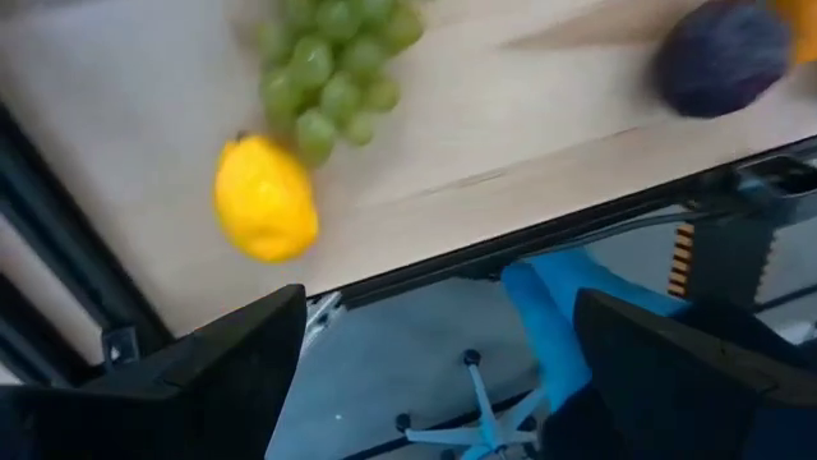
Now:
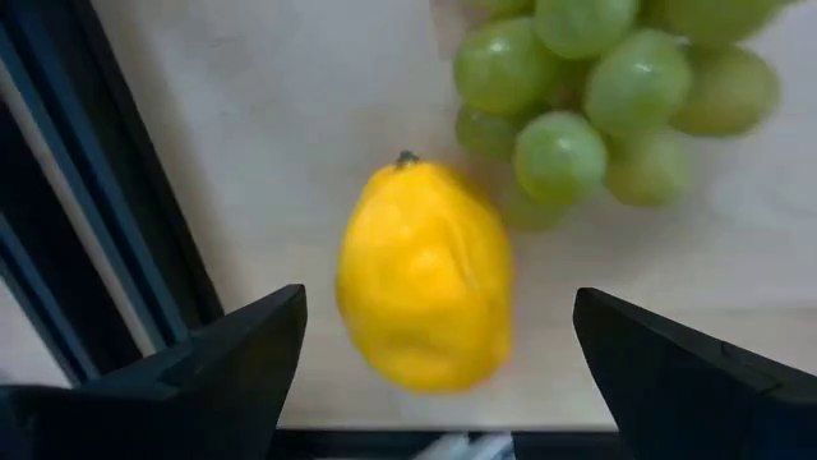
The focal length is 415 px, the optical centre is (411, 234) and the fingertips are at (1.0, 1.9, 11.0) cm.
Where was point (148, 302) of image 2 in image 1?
[68, 267]
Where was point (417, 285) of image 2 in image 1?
[264, 197]
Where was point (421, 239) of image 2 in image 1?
[259, 178]
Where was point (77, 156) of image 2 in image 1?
out of view
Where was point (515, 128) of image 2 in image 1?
[294, 115]
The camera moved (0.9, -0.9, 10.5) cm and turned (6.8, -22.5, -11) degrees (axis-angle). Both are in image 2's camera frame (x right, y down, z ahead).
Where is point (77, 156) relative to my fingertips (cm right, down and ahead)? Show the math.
Same point in image 1: out of view, so can't triangulate
Depth ~ 14.3 cm
Right of the camera ~ -11.7 cm
Down from the camera ~ -2.7 cm
From the fingertips = (right, down, depth) - fingertips = (-11.7, -2.7, 14.3) - (1.0, 1.9, 11.0) = (-12.7, -4.6, 3.3) cm
Between the fingers? no
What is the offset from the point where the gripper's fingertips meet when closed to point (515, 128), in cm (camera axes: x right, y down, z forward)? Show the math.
Same point in image 1: (294, 115)
Lens distortion: small
With the camera's turn undone = (294, 115) rotated by (-6.8, 22.5, 11) degrees = (479, 165)
Disparity in y = 165 - 128 = 37 px
Pixels from centre = 165 - 234 = -69 px
Depth = (focal length * move down - pixels from centre * move ahead) / disparity = (415 * (-0.9) - (-69) * 10.5) / 37 = (-373.5 - (-724.5)) / 37 = 351 / 37 = 9.5 cm
Right of the camera = (x - centre x) * depth / focal length = (515 - 411) * 9.5 / 415 = 2.4 cm
Down from the camera = (y - centre y) * depth / focal length = (128 - 234) * 9.5 / 415 = -2.4 cm
From the fingertips = (right, down, depth) - fingertips = (2.4, -2.4, 9.5) - (1.0, 1.9, 11.0) = (1.4, -4.3, -1.5) cm
Between the fingers? no
